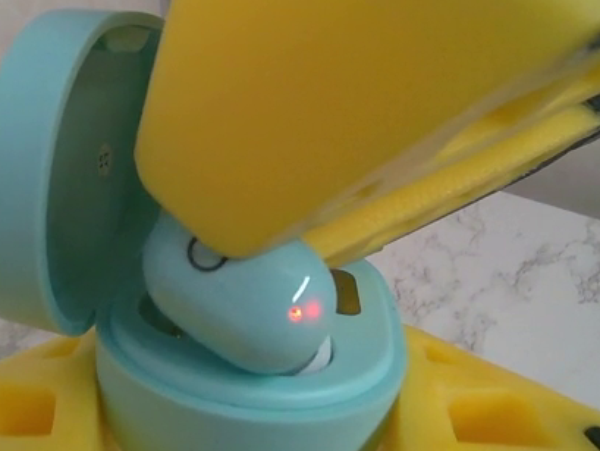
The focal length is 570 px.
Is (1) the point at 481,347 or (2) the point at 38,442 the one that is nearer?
(2) the point at 38,442

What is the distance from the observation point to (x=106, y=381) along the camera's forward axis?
64 mm

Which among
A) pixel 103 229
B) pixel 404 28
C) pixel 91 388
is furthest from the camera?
pixel 103 229

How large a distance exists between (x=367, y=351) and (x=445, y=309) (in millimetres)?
479

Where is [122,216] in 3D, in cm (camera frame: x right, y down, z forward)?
(-3.0, -0.1, 9.3)

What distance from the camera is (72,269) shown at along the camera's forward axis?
0.245 ft

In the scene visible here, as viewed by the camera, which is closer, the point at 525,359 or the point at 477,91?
the point at 477,91

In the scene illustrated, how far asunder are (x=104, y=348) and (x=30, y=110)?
28mm

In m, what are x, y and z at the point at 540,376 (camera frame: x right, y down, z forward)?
(0.189, 0.118, 0.479)

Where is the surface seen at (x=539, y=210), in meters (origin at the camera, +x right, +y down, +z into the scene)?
(0.261, -0.017, 0.654)

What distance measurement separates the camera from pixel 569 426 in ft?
0.214

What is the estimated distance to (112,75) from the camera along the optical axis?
79mm

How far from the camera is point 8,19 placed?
1.845 ft

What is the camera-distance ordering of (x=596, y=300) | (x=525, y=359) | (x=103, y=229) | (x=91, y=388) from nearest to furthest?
(x=91, y=388) < (x=103, y=229) < (x=525, y=359) < (x=596, y=300)

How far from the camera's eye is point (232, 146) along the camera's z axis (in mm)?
48

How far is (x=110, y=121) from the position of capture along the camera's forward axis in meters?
0.084

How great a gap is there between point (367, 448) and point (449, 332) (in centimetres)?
46.0

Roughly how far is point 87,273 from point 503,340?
481 millimetres

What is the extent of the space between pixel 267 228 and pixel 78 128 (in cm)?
3.9

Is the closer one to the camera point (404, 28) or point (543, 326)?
point (404, 28)

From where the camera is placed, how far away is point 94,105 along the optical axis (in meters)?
0.077

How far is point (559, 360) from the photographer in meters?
0.492

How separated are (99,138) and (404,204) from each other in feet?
0.146
